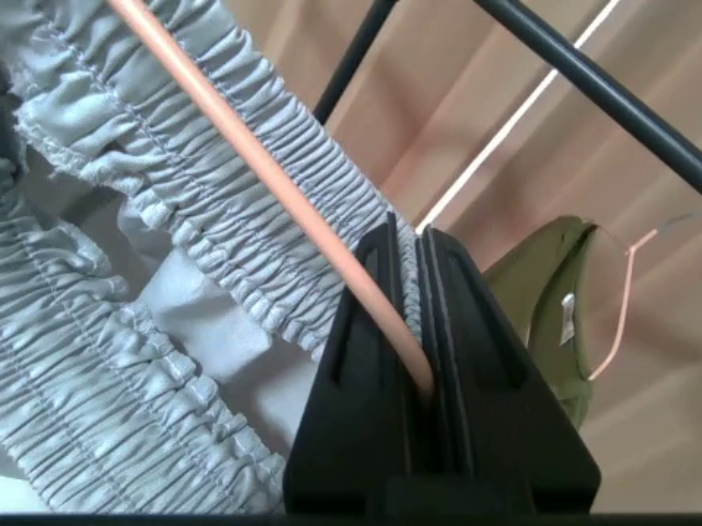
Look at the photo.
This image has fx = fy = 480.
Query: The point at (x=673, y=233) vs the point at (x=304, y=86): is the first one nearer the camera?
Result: Yes.
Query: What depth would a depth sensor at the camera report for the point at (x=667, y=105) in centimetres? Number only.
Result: 49
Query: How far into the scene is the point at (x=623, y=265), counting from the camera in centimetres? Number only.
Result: 57
